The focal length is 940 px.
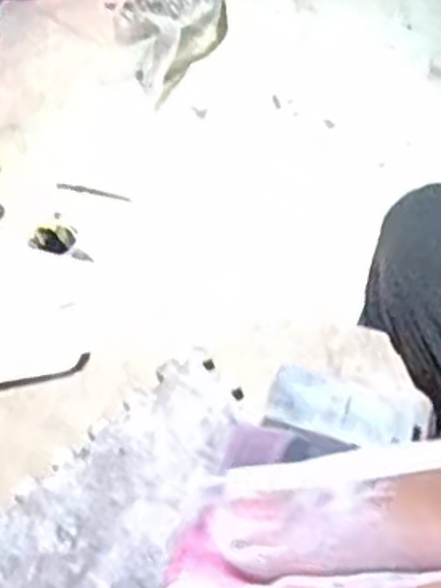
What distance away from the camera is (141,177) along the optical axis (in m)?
1.207

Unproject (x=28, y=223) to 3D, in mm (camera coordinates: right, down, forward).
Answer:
(-243, -90, 1202)

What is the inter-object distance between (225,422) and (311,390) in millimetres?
70

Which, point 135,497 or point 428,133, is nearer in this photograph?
point 135,497

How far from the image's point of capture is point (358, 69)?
125.6 cm

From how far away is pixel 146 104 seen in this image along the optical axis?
125.7cm

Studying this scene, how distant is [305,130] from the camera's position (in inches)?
47.95

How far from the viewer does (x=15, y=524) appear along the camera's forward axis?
0.610 m

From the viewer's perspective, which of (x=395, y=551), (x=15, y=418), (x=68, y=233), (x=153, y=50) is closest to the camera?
(x=395, y=551)

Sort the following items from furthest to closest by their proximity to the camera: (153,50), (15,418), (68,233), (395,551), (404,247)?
(153,50) > (68,233) > (15,418) > (404,247) > (395,551)

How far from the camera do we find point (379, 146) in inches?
47.38

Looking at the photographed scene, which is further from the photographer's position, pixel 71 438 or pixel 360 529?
pixel 71 438

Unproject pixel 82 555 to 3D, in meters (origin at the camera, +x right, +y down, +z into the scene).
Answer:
(-0.084, 0.161, 0.596)

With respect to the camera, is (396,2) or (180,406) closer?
(180,406)

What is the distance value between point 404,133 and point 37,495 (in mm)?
770

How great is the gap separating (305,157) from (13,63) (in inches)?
17.25

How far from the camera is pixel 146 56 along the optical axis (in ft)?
4.079

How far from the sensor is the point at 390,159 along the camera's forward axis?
3.935 feet

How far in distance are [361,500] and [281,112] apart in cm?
108.9

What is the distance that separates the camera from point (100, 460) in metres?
0.624

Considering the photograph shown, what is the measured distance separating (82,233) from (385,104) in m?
0.433

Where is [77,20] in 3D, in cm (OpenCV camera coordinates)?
(-20.6, -39.6, 134.6)

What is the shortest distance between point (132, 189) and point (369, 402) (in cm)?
67.5
